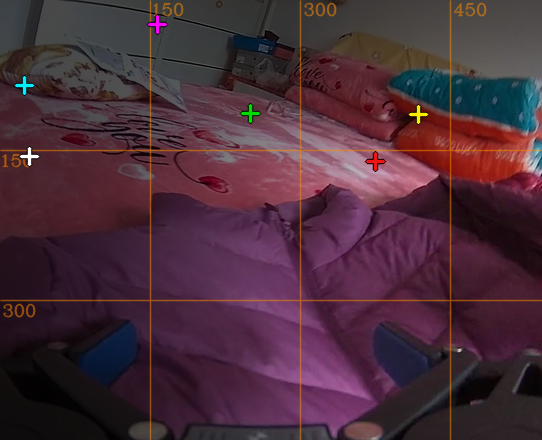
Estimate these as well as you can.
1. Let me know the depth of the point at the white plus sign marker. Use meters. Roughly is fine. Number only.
0.35
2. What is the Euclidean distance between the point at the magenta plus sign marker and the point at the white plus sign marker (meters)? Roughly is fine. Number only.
2.01
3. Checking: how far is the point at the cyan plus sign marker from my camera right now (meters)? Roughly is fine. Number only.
0.58
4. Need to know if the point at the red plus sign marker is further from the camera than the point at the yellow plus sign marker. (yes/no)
No.
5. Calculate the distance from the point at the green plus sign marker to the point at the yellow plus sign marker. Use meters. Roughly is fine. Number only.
0.68
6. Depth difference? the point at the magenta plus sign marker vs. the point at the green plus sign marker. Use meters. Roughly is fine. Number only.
0.90
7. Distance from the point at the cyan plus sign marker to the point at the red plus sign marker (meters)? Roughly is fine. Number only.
0.89
